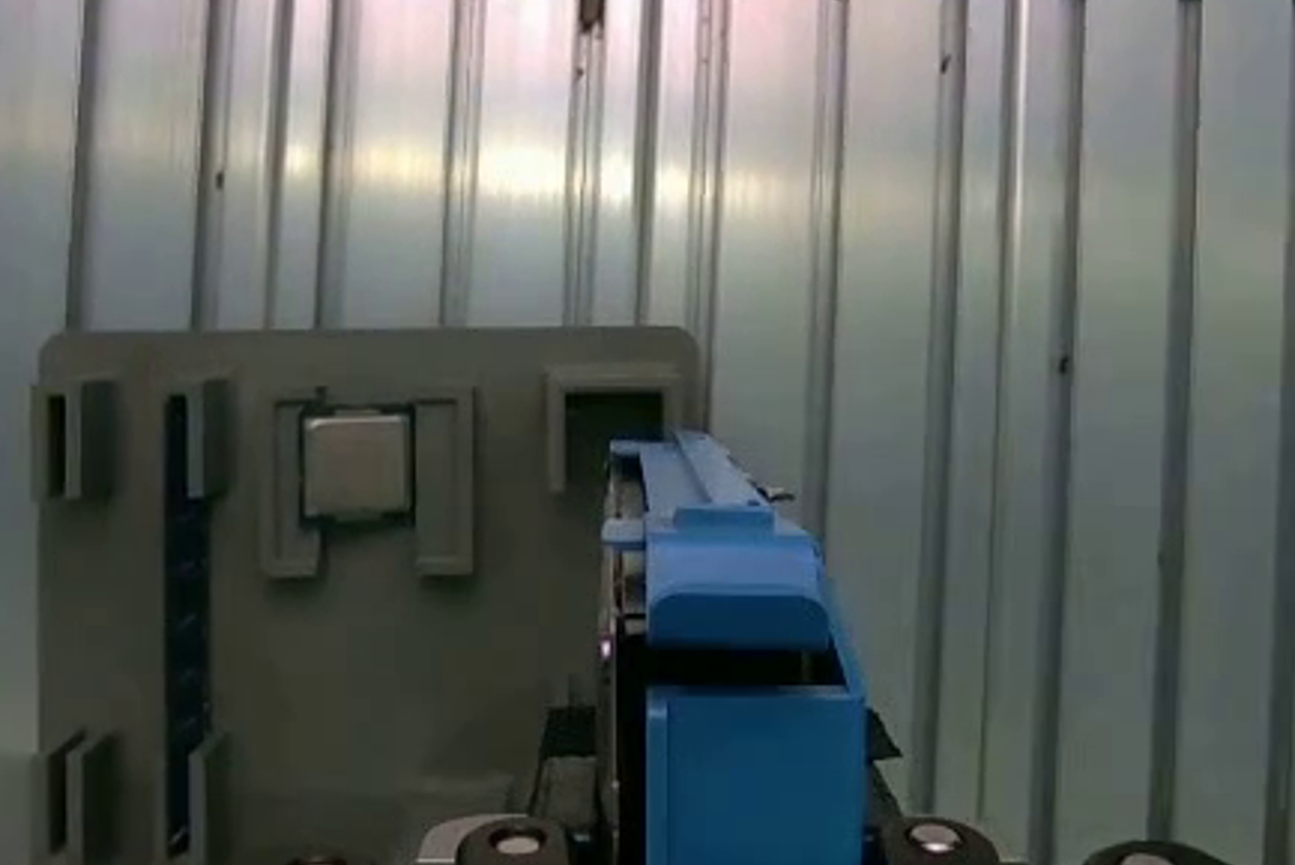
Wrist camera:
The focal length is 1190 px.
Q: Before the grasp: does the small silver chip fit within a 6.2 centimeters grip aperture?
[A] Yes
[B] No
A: A
